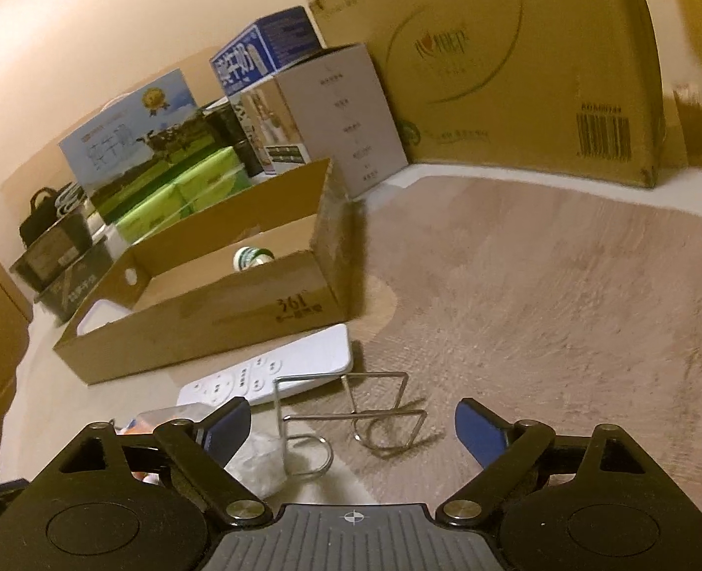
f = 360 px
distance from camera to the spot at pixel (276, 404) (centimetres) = 22.6
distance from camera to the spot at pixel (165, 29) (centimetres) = 140.1
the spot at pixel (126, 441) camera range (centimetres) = 7.5
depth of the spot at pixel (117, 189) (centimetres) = 58.3
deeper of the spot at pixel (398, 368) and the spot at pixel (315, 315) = spot at pixel (315, 315)
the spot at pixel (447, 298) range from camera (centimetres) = 25.5
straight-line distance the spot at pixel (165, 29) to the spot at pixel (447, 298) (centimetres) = 204.5
